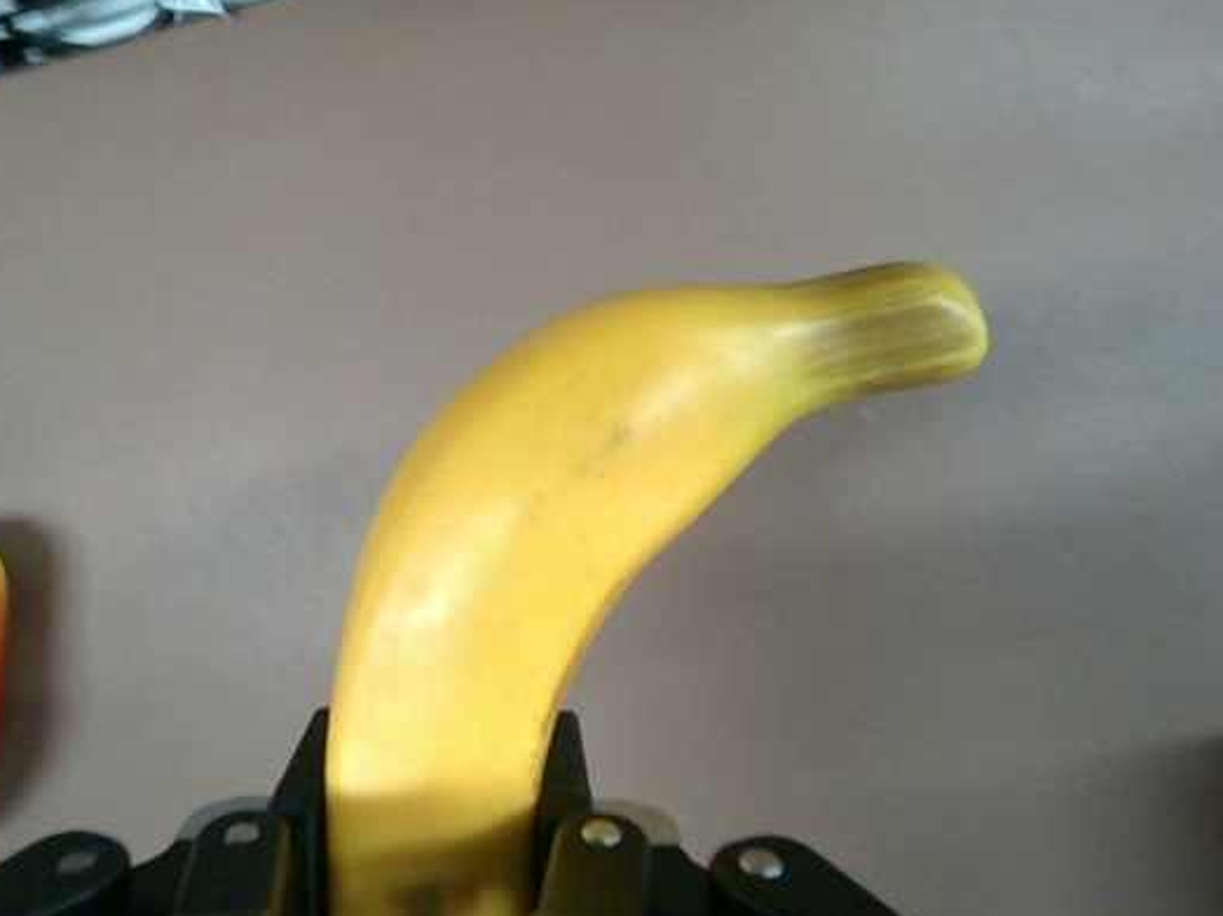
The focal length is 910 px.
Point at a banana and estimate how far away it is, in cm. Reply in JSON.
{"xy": [582, 450], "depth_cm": 11.9}
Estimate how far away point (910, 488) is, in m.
0.294
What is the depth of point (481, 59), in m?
0.318
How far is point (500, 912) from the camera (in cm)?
12.3
